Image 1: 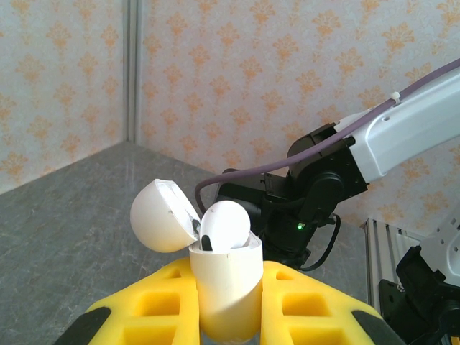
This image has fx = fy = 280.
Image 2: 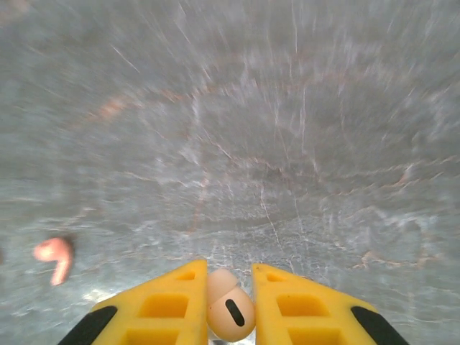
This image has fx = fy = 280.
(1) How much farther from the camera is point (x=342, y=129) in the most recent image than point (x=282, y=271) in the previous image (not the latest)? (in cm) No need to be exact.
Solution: 9 centimetres
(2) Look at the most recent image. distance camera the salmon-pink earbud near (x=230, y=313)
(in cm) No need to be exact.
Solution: about 8 centimetres
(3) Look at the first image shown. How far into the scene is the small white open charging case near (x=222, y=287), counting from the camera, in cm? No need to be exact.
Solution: about 7 centimetres
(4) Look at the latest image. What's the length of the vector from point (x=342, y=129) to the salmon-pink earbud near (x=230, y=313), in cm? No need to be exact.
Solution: about 13 centimetres
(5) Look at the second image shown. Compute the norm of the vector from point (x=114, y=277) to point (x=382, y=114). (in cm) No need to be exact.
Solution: about 20 centimetres
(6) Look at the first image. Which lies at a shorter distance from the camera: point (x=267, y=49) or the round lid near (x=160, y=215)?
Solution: the round lid near (x=160, y=215)
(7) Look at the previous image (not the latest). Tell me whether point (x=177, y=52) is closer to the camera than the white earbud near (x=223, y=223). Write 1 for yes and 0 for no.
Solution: 0
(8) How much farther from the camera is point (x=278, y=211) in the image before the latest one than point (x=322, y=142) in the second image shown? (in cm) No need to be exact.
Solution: 15 centimetres
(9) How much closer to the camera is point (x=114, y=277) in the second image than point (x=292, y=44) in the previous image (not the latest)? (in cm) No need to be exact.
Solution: 44 centimetres
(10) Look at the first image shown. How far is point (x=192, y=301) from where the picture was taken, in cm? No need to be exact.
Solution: about 7 centimetres
